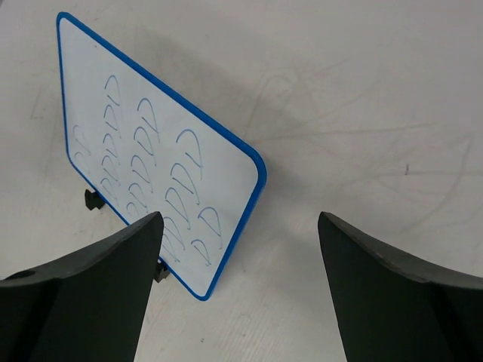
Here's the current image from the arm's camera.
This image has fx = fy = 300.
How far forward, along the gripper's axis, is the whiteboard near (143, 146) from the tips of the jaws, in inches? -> 5.5 inches forward.
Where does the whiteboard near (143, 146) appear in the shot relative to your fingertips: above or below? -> The whiteboard near (143, 146) appears above the fingertips in the shot.
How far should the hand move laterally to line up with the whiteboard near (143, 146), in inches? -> 3.9 inches left to line up with the whiteboard near (143, 146).
